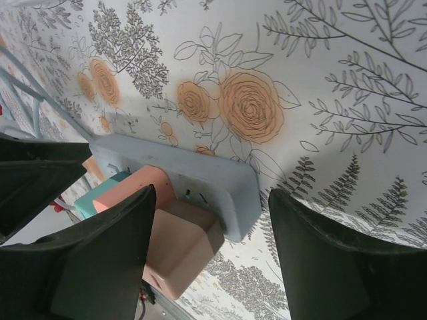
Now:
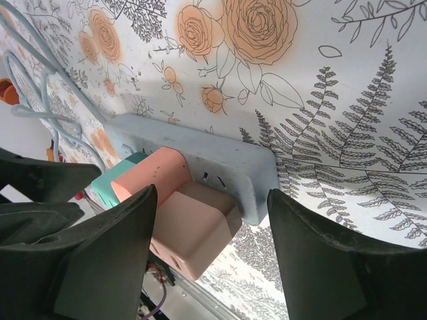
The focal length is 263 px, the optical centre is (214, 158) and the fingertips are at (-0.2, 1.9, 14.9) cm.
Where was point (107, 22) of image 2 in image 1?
[108, 72]
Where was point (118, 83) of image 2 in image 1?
[114, 123]
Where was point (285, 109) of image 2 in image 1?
[270, 179]
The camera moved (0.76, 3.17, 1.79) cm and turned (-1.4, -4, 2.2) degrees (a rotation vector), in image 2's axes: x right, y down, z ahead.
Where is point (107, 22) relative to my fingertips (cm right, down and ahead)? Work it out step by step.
Match in image 1: (108, 72)
Lens distortion: small
Corrected for the turn = (108, 72) rotated by (1.4, 4, -2.2) degrees = (125, 71)
Disparity in y = 71 - 22 = 49 px
Pixels from centre = 71 - 158 = -87 px
Depth = (focal length × move down - pixels from centre × move ahead) / disparity = (263 × 3.17 - (-87) × 1.79) / 49 = (833.71 - (-155.73)) / 49 = 989.44 / 49 = 20.2 cm
Right of the camera ≈ -8.4 cm
Down from the camera ≈ -10.6 cm
Offset = (right, down, depth) - fingertips = (-8.4, -10.6, 20.2) - (-0.2, 1.9, 14.9) = (-8.2, -12.5, 5.3) cm
Between the fingers? no
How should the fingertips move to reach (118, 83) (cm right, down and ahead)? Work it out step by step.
Match in image 1: (114, 123)
Lens distortion: small
Corrected for the turn = (114, 123) rotated by (1.4, 4, -2.2) degrees = (133, 121)
Disparity in y = 121 - 83 = 38 px
Pixels from centre = 121 - 158 = -37 px
Depth = (focal length × move down - pixels from centre × move ahead) / disparity = (263 × 3.17 - (-37) × 1.79) / 38 = (833.71 - (-66.23)) / 38 = 899.94 / 38 = 23.7 cm
Right of the camera = (x - centre x) × depth / focal length = (118 - 214) × 23.7 / 263 = -8.7 cm
Down from the camera = (y - centre y) × depth / focal length = (83 - 158) × 23.7 / 263 = -6.8 cm
Offset = (right, down, depth) - fingertips = (-8.7, -6.8, 23.7) - (-0.2, 1.9, 14.9) = (-8.5, -8.7, 8.8) cm
Between the fingers? no
